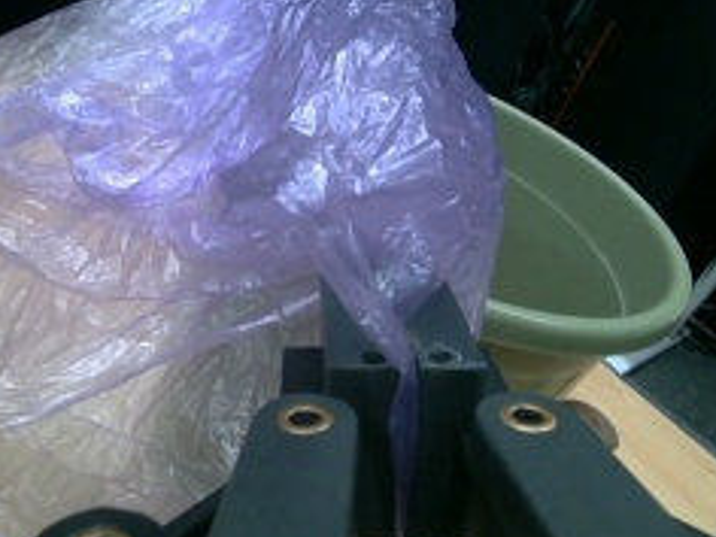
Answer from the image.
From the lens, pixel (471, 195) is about 4.8 inches away.
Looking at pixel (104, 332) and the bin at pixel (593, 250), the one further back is the bin at pixel (593, 250).
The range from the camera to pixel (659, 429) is 20.7 inches.
